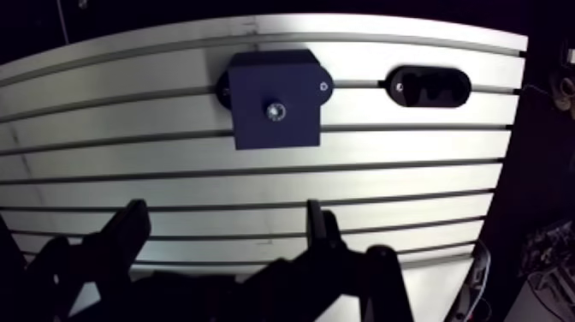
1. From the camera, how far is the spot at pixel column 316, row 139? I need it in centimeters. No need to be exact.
I'd say 28 centimetres.
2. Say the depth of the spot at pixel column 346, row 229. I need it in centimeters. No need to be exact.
Estimated at 44 centimetres.
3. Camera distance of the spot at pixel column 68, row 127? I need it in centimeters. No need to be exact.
About 34 centimetres from the camera.
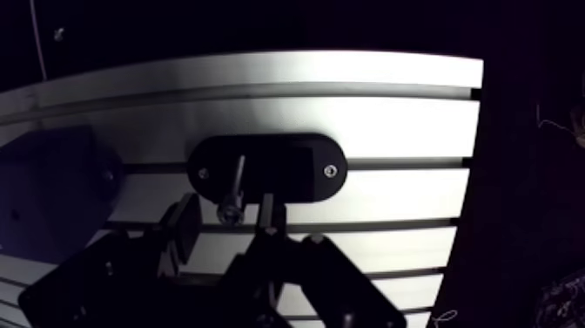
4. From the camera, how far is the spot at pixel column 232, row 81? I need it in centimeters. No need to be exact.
I'd say 20 centimetres.
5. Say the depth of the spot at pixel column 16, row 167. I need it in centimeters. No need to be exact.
Estimated at 15 centimetres.
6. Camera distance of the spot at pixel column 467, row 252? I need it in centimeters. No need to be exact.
About 141 centimetres from the camera.
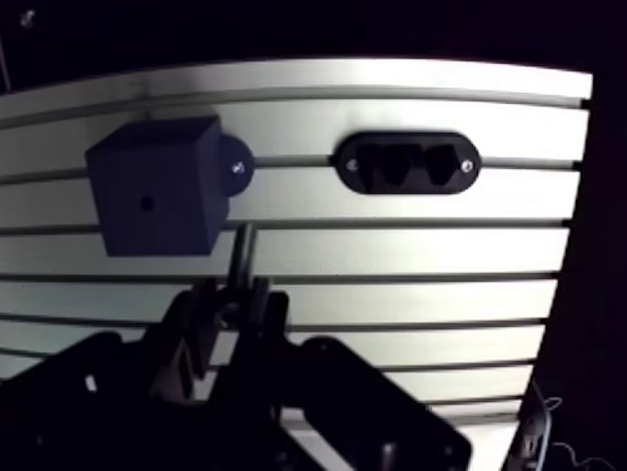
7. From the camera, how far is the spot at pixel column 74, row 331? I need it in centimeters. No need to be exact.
I'd say 43 centimetres.
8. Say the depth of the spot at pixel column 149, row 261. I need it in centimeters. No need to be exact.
Estimated at 39 centimetres.
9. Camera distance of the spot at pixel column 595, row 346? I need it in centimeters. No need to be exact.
About 160 centimetres from the camera.
